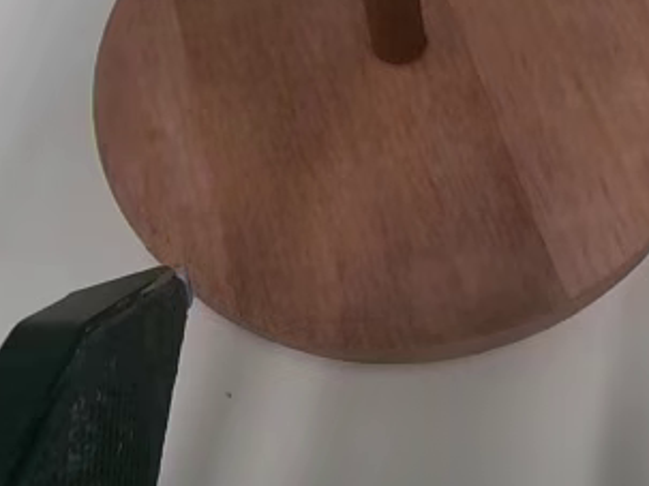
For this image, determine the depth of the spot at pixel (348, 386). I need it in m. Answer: It's 0.173 m away.
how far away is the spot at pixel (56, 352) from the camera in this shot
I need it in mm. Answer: It's about 75 mm away.
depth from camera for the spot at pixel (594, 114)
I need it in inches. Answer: About 6.7 in.
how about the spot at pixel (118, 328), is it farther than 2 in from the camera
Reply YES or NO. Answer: YES
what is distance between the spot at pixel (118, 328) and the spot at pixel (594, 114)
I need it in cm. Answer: Best guess: 12.0 cm.
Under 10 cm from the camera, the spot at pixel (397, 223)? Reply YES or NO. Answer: NO
